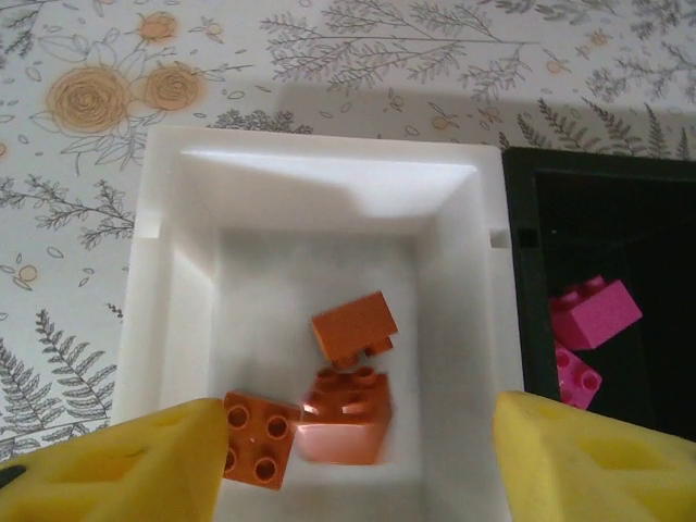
If the arm is centered on the orange-brown brick at (342, 429) and needs to be centered on the pink brick at (595, 310), does it move left or right in the camera view? Answer: Right
To shift a zoomed-in viewing window from the pink brick at (595, 310) over to the orange-brown brick at (342, 429), would the window move left or right? Answer: Left
